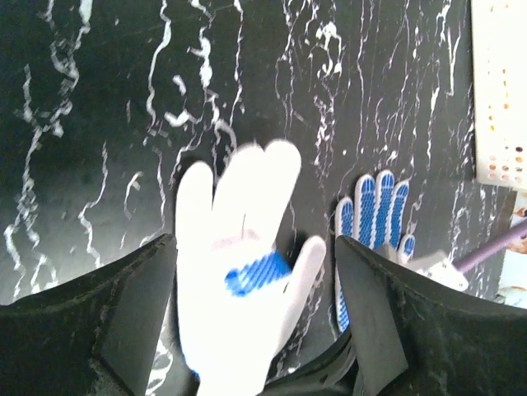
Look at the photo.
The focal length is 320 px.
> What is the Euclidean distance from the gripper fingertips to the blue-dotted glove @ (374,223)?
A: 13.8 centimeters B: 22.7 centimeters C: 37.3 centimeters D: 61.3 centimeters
B
